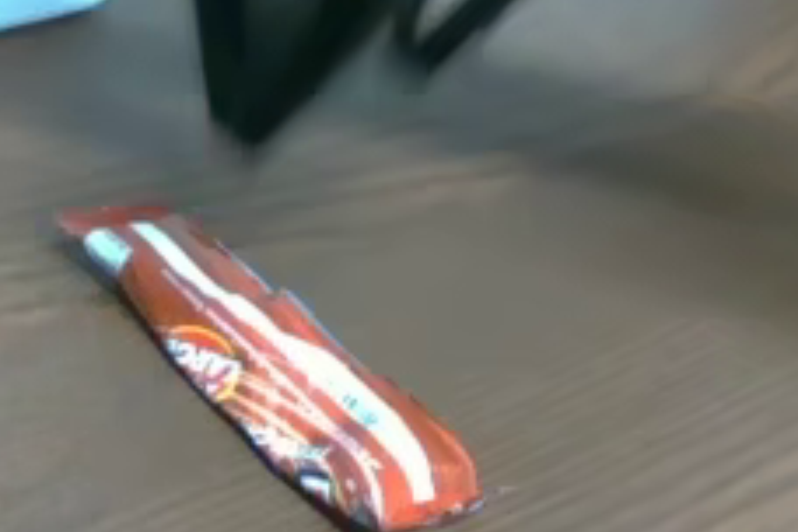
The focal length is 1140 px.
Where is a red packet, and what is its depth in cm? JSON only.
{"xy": [341, 432], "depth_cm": 32.7}
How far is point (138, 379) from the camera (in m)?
0.367
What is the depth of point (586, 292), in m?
0.436
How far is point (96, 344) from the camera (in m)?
0.375
